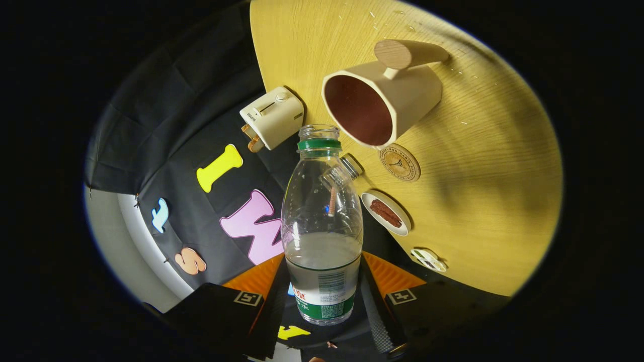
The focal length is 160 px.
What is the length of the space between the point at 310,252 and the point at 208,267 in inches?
37.76

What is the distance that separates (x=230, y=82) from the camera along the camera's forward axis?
0.616 metres

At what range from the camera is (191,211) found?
0.675 meters

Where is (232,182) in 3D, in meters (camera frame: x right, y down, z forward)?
(-0.455, -0.027, 0.705)

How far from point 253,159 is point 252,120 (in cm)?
36.9

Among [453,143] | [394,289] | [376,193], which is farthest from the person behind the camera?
[376,193]

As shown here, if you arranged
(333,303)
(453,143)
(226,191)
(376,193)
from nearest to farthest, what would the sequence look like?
1. (333,303)
2. (453,143)
3. (376,193)
4. (226,191)

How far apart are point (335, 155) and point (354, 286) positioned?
0.122 meters

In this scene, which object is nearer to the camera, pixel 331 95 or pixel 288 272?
pixel 288 272

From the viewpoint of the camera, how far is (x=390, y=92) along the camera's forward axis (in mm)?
114

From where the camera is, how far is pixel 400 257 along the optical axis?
2.314 feet

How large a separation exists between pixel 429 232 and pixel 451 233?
0.097 metres

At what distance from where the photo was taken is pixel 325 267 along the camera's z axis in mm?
98

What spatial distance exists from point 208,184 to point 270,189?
14.57 inches

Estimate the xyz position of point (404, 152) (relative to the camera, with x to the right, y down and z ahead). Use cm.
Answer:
(15.6, -8.3, 30.0)

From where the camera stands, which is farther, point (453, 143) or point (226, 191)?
point (226, 191)

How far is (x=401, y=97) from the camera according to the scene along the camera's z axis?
0.120 metres

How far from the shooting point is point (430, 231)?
1.359ft

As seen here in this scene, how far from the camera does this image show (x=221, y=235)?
0.661m

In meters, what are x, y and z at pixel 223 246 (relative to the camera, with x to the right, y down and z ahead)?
(-0.515, 0.333, 0.653)

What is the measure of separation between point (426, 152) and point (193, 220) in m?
1.040

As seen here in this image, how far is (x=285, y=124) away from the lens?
0.462m

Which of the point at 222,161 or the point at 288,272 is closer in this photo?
the point at 288,272
